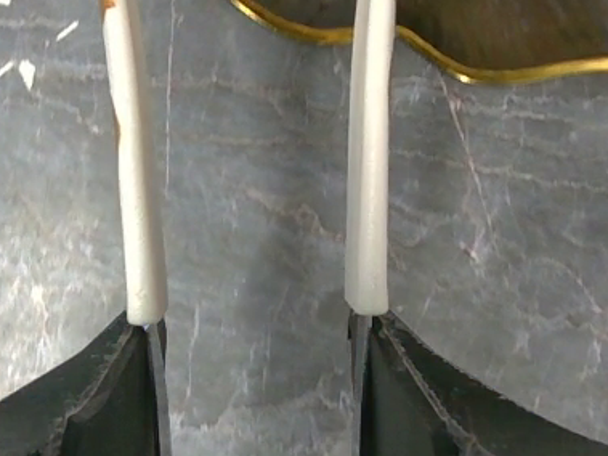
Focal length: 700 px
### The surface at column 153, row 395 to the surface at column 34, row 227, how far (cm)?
9.4 cm

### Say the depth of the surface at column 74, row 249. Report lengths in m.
0.201 m

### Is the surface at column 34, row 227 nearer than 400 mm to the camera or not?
yep

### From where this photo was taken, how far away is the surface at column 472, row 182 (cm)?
20.8 cm

